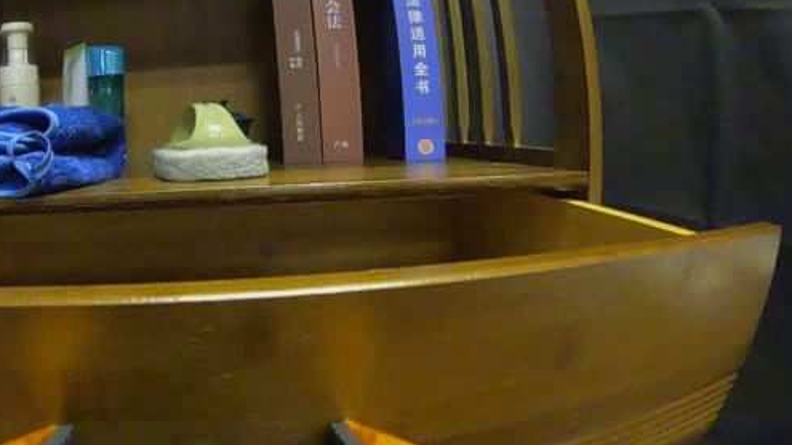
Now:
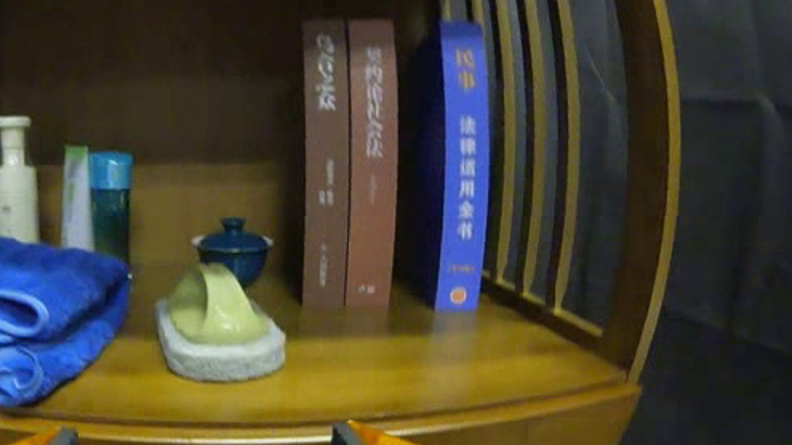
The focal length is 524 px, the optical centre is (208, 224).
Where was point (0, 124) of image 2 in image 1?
[6, 30]
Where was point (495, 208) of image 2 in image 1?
[449, 81]
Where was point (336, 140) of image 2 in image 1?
[300, 16]
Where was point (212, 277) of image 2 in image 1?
[199, 105]
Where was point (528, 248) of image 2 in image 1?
[483, 108]
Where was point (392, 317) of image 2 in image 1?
[366, 165]
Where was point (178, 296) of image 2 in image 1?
[170, 139]
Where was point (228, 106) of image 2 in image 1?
[206, 19]
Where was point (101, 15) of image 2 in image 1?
out of view
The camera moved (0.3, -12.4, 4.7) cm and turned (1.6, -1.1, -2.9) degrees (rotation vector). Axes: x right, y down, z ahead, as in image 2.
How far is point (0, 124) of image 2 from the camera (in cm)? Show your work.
In image 1: (6, 30)
Lens distortion: too large to triangulate
Depth by eye ≈ 45.2 cm
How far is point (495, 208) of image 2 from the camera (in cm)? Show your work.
In image 1: (449, 81)
Lens distortion: too large to triangulate
Depth by eye ≈ 42.8 cm
